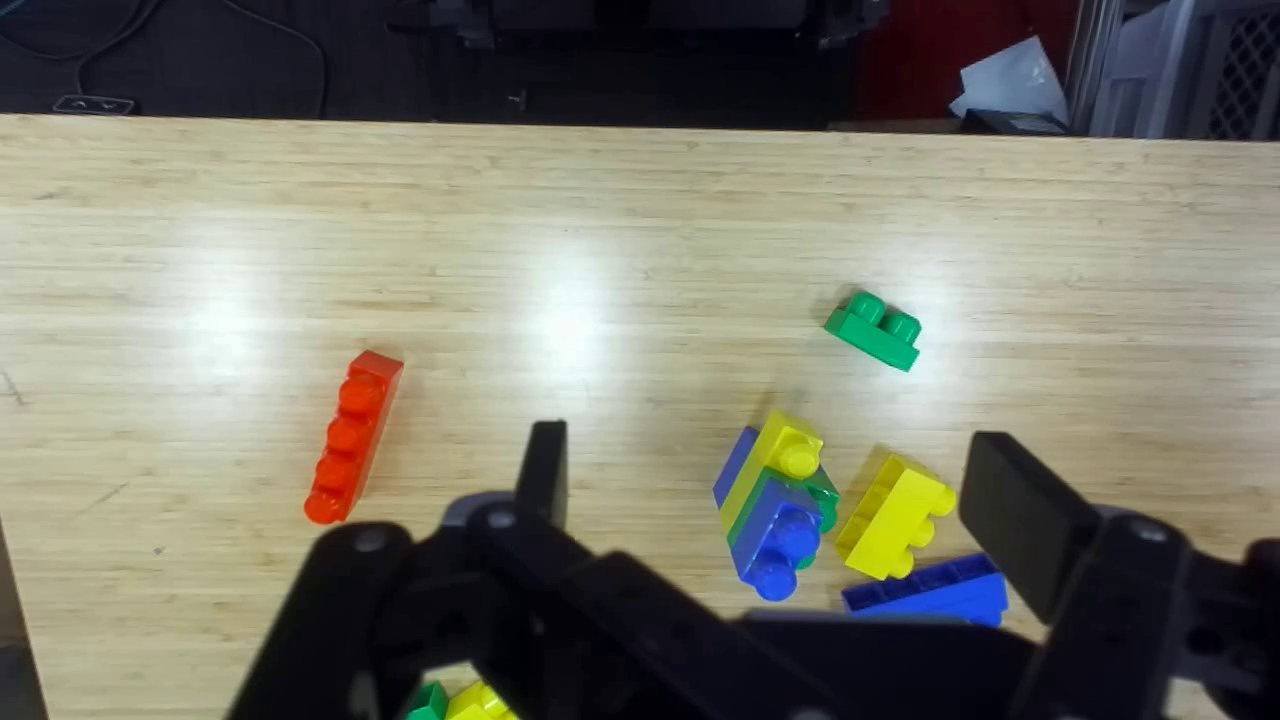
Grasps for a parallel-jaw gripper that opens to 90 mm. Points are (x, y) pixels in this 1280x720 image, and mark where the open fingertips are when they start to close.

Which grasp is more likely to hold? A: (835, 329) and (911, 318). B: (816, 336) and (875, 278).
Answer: B

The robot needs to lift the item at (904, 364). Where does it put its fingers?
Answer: [[853, 357], [893, 290]]

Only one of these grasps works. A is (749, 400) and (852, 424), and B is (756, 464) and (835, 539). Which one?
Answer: B

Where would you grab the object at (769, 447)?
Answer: [[717, 531], [840, 564]]

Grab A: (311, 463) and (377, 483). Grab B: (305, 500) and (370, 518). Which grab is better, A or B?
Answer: A

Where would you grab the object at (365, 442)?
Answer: [[323, 425], [390, 446]]

